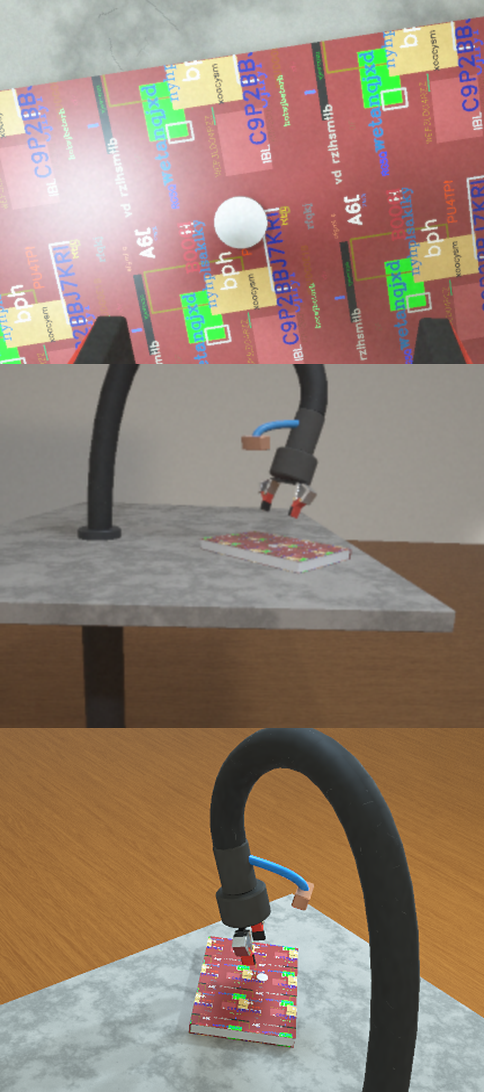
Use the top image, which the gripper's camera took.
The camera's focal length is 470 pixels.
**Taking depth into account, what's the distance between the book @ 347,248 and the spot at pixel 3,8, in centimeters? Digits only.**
16.0

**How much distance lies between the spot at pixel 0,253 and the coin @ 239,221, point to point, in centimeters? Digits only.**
8.9

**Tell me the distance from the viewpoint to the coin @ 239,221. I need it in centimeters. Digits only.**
17.2

